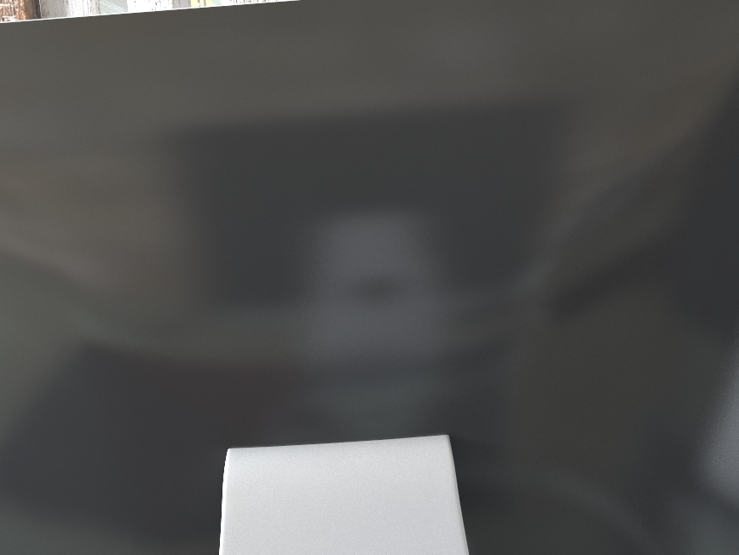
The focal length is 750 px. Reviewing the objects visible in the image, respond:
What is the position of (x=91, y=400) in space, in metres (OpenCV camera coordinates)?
(-0.13, 0.06, 0.36)

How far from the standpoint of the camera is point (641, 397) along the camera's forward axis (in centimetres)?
37

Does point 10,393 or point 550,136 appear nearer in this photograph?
point 550,136

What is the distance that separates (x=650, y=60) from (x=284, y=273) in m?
0.18

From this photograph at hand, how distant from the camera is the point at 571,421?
364 millimetres

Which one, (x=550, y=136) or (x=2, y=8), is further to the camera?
(x=2, y=8)

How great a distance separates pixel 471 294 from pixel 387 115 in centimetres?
9

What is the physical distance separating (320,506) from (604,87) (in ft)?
0.74

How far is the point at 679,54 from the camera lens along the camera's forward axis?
316 millimetres

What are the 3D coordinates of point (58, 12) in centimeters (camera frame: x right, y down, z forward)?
(-60, -51, 141)

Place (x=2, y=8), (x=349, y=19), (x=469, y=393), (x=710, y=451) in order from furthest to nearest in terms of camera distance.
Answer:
(x=2, y=8)
(x=710, y=451)
(x=469, y=393)
(x=349, y=19)

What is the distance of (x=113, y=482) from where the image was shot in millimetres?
375

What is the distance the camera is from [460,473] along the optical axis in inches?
14.6

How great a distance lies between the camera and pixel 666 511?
1.29 ft

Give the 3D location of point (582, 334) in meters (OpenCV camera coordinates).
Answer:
(0.10, 0.03, 0.35)

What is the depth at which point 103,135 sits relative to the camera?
32 centimetres

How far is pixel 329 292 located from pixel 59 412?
144mm

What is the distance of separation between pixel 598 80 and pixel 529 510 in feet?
0.68

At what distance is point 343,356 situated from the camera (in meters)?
0.35

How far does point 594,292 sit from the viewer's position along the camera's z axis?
342 mm

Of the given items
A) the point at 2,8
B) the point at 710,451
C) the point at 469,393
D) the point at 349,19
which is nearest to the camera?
the point at 349,19

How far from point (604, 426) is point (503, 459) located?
0.17 feet

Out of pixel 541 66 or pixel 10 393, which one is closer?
pixel 541 66
